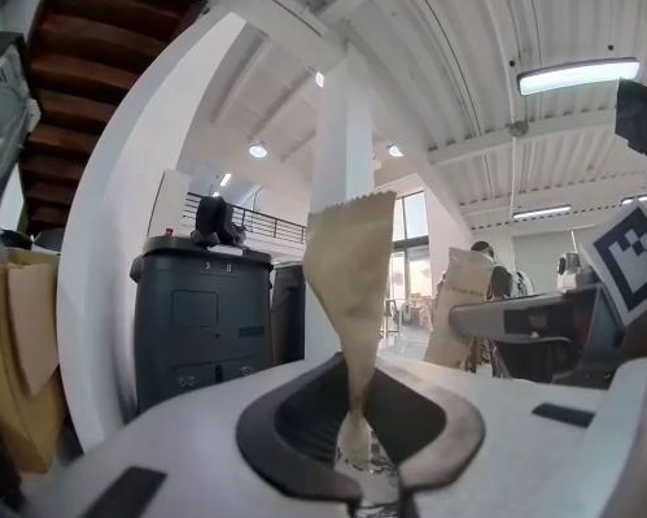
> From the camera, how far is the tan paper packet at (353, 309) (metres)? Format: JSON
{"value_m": 0.09}
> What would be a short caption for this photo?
Gripper view in a bright industrial workspace
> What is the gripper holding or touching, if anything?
The gripper is holding a tan paper bag by its narrow, pinched end.
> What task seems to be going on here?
Handling a paper bag
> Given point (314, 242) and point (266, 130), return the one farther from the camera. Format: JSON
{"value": "point (266, 130)"}
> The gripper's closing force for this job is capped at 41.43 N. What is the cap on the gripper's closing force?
41.43 N
